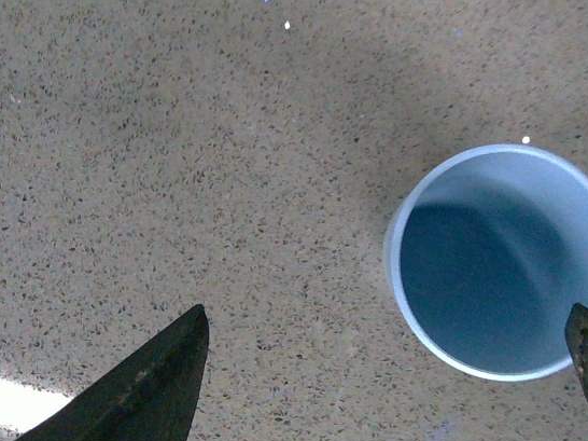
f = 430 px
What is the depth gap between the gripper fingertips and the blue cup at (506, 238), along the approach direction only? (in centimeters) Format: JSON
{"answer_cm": 10.9}
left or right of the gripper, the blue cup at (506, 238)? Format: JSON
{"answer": "right"}
